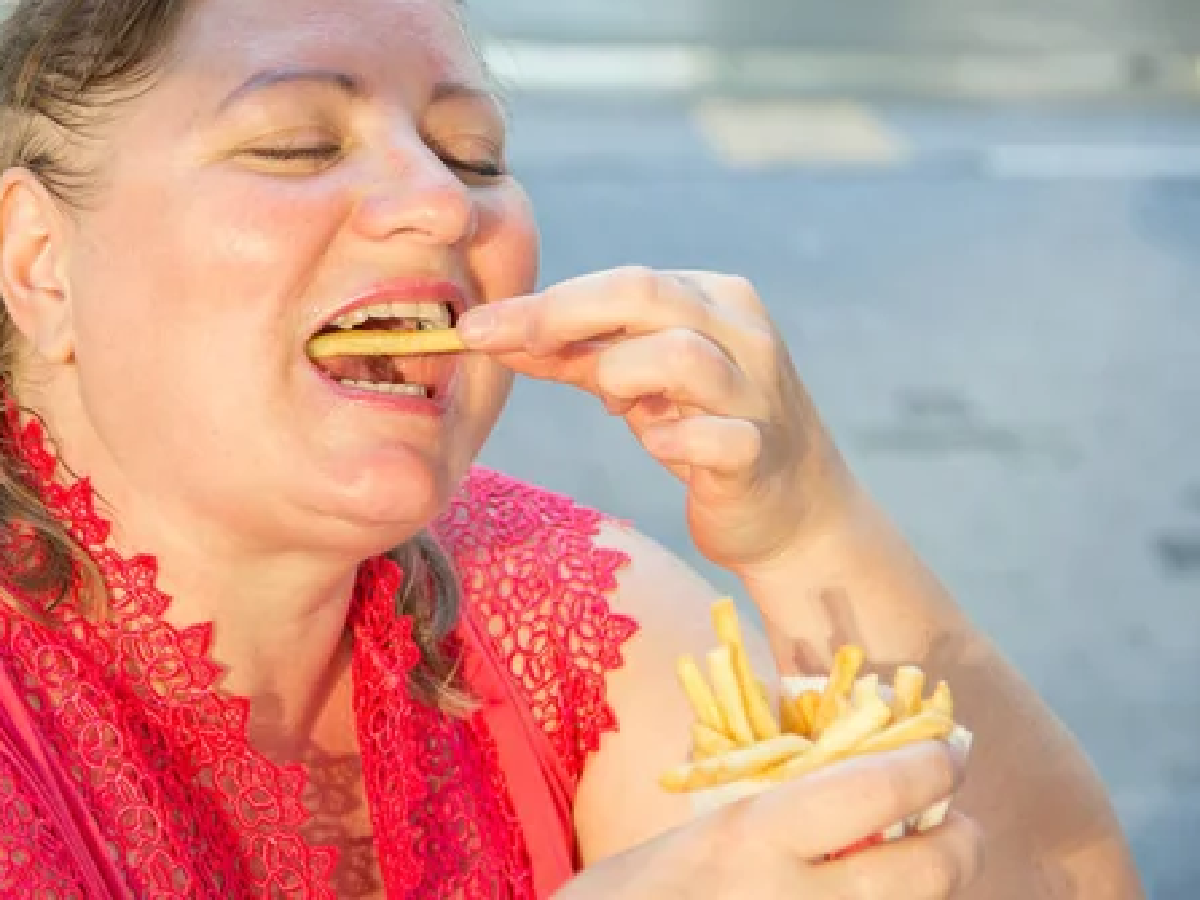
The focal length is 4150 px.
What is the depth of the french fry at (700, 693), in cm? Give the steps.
Edge pixels: (684, 656), (726, 736)
Actual size ≈ 2.5 cm
Apparent size = √((726 − 684)² + (736 − 656)²) = 90 px
Distance from the camera = focal length × actual size / apparent size = 4150 × 2.5 / 90 = 115.3 cm
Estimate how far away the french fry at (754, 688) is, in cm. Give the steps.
Edge pixels: (736, 648), (769, 738)
Actual size ≈ 2.7 cm
Apparent size = √((769 − 736)² + (738 − 648)²) = 96 px
Distance from the camera = focal length × actual size / apparent size = 4150 × 2.7 / 96 = 116.7 cm
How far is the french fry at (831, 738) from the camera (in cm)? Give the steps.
Edge pixels: (783, 780), (881, 698)
Actual size ≈ 3.6 cm
Apparent size = √((881 − 783)² + (780 − 698)²) = 128 px
Distance from the camera = focal length × actual size / apparent size = 4150 × 3.6 / 128 = 116.7 cm
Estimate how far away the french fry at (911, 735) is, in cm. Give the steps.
Edge pixels: (856, 746), (954, 725)
Actual size ≈ 2.8 cm
Apparent size = √((954 − 856)² + (746 − 725)²) = 100 px
Distance from the camera = focal length × actual size / apparent size = 4150 × 2.8 / 100 = 116.2 cm
